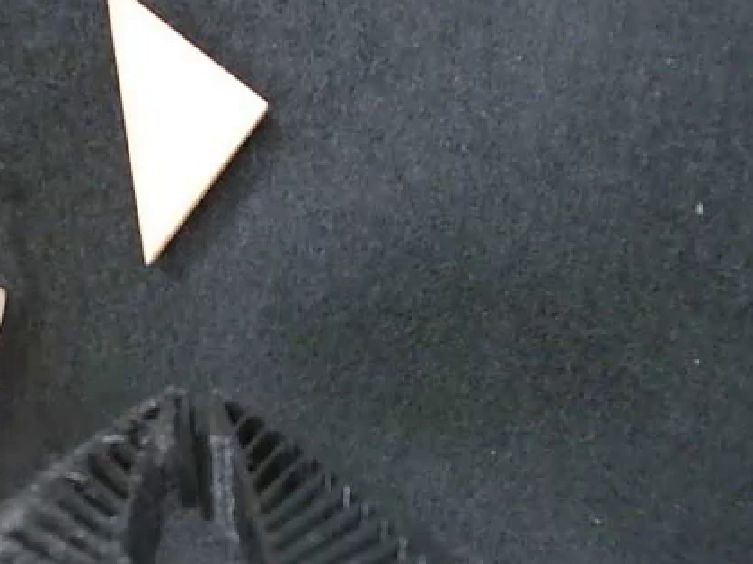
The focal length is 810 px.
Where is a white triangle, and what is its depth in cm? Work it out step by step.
Pixel: (189, 114)
Edges: (124, 121), (264, 101)
Span in the image = √((264 − 124)² + (121 − 101)²) = 141 px
True span ≈ 2.4 cm
Distance from the camera = focal length × true span / span in the image = 810 × 2.4 / 141 = 13.8 cm
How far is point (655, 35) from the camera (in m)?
0.144
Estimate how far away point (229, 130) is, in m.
0.139
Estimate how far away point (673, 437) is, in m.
0.152
